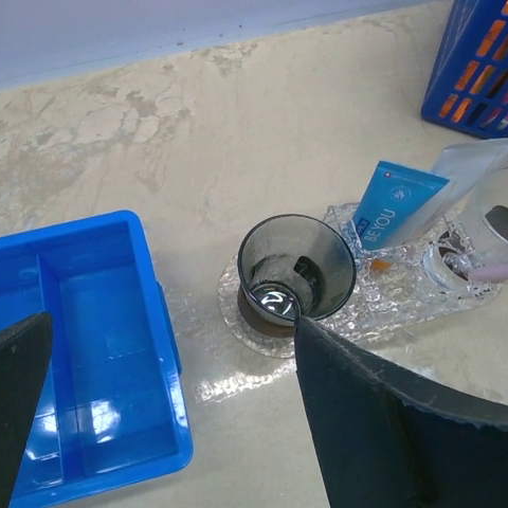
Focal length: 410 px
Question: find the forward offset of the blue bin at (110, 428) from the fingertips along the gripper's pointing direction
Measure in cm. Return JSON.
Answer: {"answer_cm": 4.3}

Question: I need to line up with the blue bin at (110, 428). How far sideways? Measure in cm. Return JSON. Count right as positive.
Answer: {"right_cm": -6.2}

